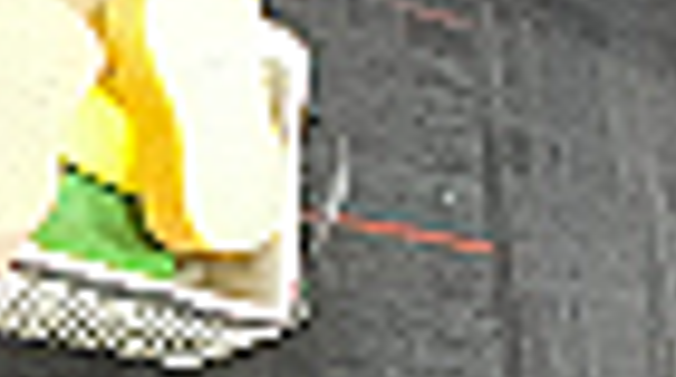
Ranking the point at [535, 256] and the sponge-filled basket at pixel [53, 130] by distance from the camera, which comes out farther? Answer in JSON.
Answer: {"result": "point at [535, 256]"}
Ranking the point at [410, 314] and the point at [516, 82] by distance from the camera, which comes out farther? Answer in JSON.
Answer: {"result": "point at [516, 82]"}
Ranking the point at [458, 217] and the point at [487, 4] by distance from the camera, which comes out farther? Answer in JSON.
Answer: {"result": "point at [487, 4]"}
